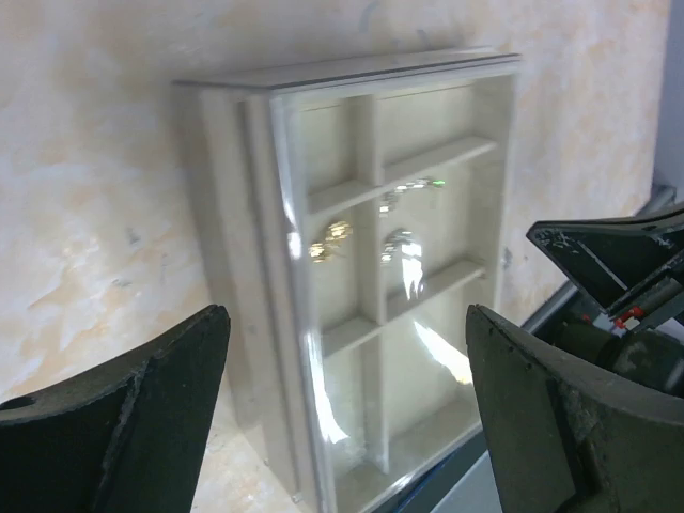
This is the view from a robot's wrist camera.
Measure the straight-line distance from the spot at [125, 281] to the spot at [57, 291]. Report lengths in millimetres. 31 mm
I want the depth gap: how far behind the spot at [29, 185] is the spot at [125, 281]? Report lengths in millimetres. 39 mm
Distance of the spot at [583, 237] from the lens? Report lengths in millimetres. 326 mm
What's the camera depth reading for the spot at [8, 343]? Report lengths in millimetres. 218 mm
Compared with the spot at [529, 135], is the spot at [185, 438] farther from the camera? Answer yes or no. No
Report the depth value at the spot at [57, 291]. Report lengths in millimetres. 224 mm
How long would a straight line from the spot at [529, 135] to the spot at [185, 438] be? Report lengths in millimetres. 401 mm
